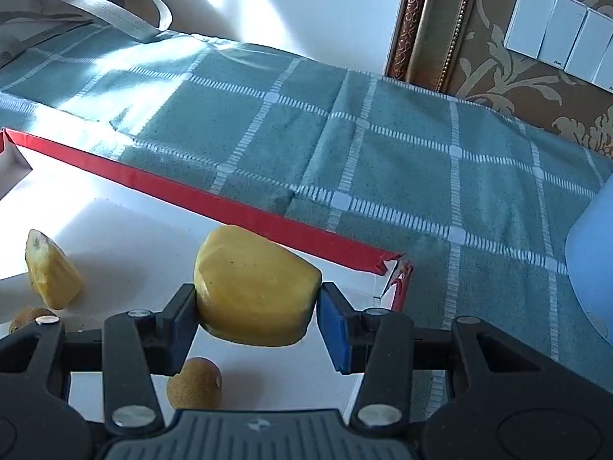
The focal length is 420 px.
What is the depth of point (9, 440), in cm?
4.5
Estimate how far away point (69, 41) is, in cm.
46.8
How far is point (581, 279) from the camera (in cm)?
24.2
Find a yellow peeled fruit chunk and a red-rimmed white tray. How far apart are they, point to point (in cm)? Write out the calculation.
Yellow peeled fruit chunk: pixel (256, 291), depth ≈ 12.8 cm
Red-rimmed white tray: pixel (132, 227), depth ≈ 27.0 cm
Offset across the image ≈ 8.3 cm
Depth offset = 27.0 - 12.8 = 14.2 cm
Total distance = √(offset across the image² + depth offset²) = √(8.3² + 14.2²) = 16.4 cm
